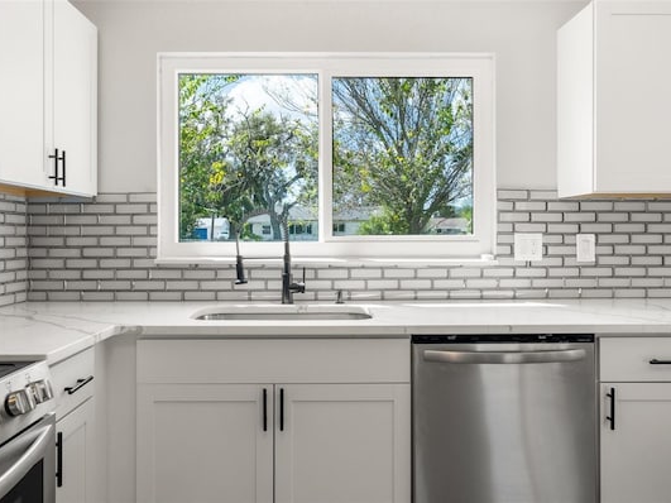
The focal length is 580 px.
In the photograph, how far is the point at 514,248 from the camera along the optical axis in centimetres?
263

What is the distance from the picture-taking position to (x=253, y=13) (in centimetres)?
261

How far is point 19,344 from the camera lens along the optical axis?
5.12 ft

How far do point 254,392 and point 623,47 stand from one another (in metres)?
1.93

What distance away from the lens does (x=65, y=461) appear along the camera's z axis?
1637 millimetres

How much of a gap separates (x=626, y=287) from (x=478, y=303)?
0.73 meters

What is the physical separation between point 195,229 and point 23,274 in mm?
771

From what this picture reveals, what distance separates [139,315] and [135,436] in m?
0.44

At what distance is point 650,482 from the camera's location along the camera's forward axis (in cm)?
201

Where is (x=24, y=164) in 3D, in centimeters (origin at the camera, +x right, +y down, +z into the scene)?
(-104, -29, 193)

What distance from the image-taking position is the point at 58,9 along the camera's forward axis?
7.07ft

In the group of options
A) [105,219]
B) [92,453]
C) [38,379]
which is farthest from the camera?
[105,219]

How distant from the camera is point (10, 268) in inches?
96.3

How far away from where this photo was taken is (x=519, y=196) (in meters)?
2.65

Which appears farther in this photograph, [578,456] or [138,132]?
[138,132]

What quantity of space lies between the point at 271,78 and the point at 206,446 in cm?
165

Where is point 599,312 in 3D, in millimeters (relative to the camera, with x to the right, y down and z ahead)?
(1001, 232, 2209)

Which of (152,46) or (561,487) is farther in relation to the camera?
(152,46)

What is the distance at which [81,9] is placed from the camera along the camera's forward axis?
259 centimetres

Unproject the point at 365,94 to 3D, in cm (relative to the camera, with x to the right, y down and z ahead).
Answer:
(14, -73, 270)

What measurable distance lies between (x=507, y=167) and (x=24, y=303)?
2.22 metres

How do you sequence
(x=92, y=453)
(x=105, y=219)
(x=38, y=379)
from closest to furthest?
(x=38, y=379), (x=92, y=453), (x=105, y=219)

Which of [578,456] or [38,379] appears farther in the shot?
[578,456]
